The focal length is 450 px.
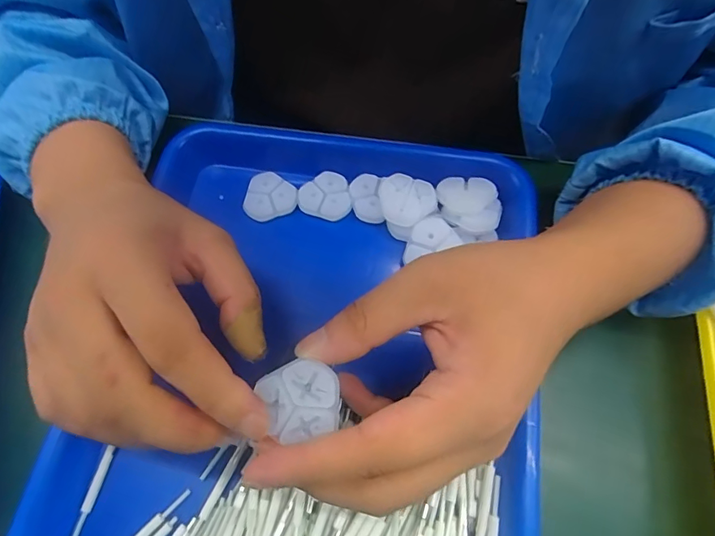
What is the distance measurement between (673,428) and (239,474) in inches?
9.40

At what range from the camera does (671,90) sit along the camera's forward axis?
27.9 cm

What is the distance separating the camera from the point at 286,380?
0.593 ft

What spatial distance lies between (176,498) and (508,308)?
0.653 feet

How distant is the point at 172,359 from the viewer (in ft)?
0.518

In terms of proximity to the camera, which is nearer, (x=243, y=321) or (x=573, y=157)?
(x=243, y=321)

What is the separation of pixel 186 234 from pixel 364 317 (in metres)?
0.096

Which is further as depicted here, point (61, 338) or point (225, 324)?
point (225, 324)

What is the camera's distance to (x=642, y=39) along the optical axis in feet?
0.807

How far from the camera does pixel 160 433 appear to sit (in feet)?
0.539

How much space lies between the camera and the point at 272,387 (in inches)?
7.18

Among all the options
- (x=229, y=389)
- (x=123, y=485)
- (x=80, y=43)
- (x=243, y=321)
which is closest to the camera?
(x=229, y=389)

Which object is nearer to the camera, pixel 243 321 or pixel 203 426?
pixel 203 426

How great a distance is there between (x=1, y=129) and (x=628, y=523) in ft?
1.368

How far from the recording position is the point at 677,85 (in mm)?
275

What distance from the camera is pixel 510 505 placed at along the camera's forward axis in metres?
0.222

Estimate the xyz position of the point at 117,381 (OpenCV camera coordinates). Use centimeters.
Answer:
(-8.9, 4.2, 15.8)

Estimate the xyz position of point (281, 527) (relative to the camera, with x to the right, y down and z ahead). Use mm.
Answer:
(-39, 131, 222)

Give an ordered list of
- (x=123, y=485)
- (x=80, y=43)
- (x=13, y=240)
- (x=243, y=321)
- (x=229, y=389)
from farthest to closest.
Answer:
(x=13, y=240), (x=80, y=43), (x=123, y=485), (x=243, y=321), (x=229, y=389)

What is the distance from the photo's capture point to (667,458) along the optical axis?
256 millimetres

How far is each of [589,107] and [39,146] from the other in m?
0.333

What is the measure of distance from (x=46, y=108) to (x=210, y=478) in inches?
9.11

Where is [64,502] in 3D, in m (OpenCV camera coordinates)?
(-0.154, 0.124, 0.223)
